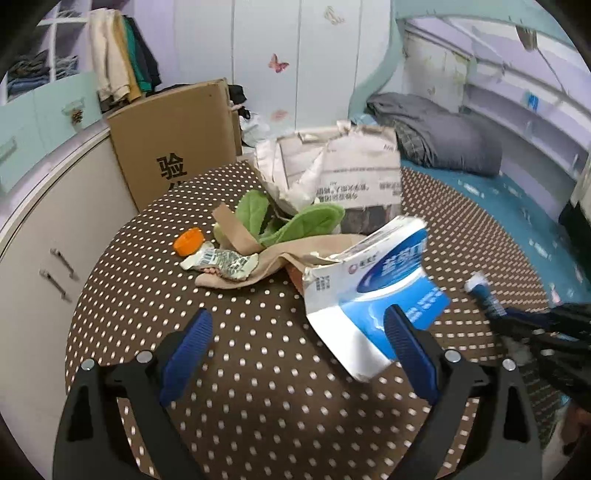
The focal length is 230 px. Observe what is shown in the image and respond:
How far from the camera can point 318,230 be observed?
0.18m

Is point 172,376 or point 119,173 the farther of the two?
point 119,173

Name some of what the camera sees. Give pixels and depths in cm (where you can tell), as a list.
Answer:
- tube (480, 291): 15.9 cm
- table (258, 369): 13.3 cm
- torn box (373, 291): 16.1 cm
- wrapper (218, 261): 17.9 cm
- bed (517, 206)
- paper bag (332, 173): 20.0 cm

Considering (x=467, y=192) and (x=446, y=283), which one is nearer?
(x=446, y=283)

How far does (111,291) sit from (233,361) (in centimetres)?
14.9

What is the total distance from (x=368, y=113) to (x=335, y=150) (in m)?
1.47

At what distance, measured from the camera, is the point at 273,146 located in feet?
0.67

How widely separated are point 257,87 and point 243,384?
1.51 meters

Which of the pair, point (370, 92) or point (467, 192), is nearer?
point (467, 192)

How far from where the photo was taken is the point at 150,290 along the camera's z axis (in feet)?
0.57

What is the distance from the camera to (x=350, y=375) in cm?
13.0

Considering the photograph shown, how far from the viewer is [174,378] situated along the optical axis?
0.07 meters

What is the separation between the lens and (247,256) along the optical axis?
6.61 inches

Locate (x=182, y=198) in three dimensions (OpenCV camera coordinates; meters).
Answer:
(-0.155, -0.065, 0.273)

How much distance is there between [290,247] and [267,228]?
0.122 ft

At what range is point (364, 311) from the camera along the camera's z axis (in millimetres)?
149

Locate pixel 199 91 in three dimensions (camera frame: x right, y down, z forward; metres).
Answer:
(-0.313, -0.497, 0.552)

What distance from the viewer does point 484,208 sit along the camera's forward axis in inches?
31.51
